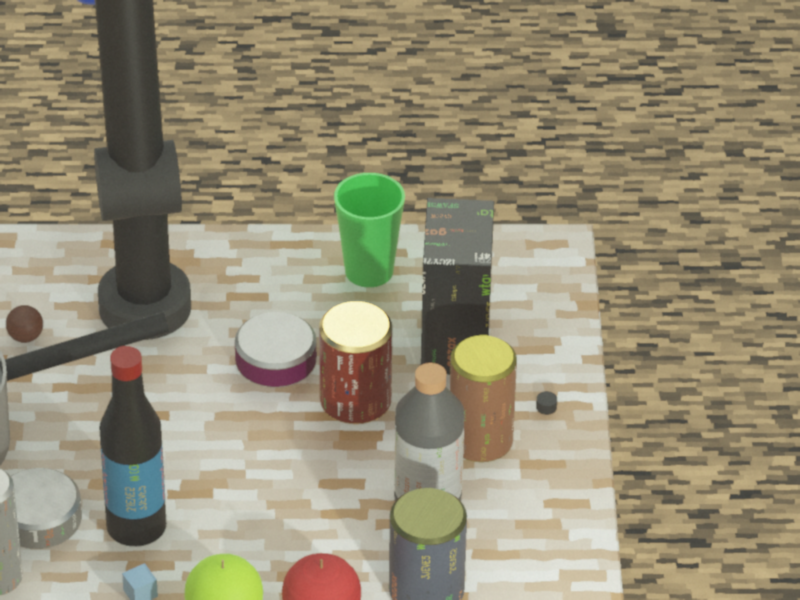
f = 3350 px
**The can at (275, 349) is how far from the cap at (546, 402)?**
0.28 meters

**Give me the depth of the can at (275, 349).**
3.46 meters

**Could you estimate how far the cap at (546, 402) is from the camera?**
3.43 meters

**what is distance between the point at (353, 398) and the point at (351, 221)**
0.21 meters

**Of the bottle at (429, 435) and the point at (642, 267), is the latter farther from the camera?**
Yes

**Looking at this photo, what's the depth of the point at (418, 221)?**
4.97 meters

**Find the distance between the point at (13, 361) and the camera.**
3.35 meters

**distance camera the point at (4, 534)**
3.19 meters

